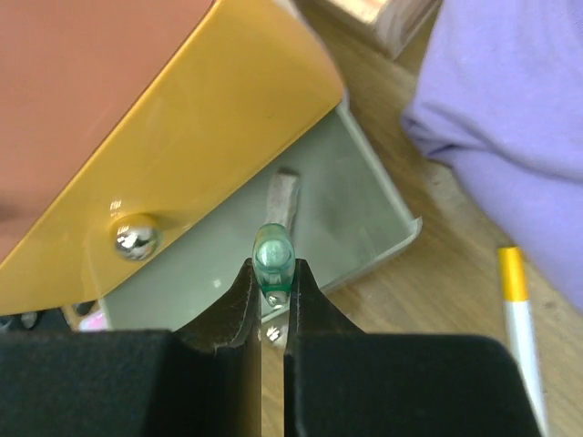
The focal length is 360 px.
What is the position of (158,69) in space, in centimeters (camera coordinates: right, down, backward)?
(-3.9, -4.4, -10.3)

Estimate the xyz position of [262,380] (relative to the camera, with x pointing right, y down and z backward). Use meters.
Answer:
(-0.026, 0.131, -0.293)

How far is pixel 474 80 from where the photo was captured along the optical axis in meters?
0.188

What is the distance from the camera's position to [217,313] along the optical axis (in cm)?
9.0

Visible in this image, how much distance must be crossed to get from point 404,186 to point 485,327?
0.328 feet

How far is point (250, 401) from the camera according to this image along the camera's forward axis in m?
0.091

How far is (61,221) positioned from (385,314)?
19.7 centimetres

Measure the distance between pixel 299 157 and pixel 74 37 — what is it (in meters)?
0.177

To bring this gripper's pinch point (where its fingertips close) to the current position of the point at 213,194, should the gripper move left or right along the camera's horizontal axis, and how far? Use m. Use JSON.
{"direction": "left", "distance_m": 0.035}

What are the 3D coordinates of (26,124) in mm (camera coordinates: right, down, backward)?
(-76, -27, -100)

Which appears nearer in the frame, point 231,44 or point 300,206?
point 231,44

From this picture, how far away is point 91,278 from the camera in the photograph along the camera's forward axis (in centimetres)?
20.8

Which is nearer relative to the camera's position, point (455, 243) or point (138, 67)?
point (138, 67)

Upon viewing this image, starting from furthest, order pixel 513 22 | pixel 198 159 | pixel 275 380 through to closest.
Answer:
pixel 275 380 > pixel 513 22 > pixel 198 159

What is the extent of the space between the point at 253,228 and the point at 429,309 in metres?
0.135

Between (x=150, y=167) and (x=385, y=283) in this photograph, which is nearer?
(x=150, y=167)

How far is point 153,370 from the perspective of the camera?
4.0cm

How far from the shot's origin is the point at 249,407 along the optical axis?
3.53 inches

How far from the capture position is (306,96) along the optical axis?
0.144 metres

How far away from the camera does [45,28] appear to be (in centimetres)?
8.1

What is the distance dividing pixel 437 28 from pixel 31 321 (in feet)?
1.859

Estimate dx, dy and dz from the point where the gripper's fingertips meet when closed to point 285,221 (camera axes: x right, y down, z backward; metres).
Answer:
(0.000, -0.019, -0.097)

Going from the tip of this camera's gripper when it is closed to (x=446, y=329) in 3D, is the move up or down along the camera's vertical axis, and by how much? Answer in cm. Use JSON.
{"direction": "down", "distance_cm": 4.9}

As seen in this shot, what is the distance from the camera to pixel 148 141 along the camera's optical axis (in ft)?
0.419

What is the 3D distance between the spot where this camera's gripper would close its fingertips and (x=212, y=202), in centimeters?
6.1

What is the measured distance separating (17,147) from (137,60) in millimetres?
46

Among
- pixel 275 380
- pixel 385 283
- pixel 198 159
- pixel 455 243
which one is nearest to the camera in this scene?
pixel 198 159
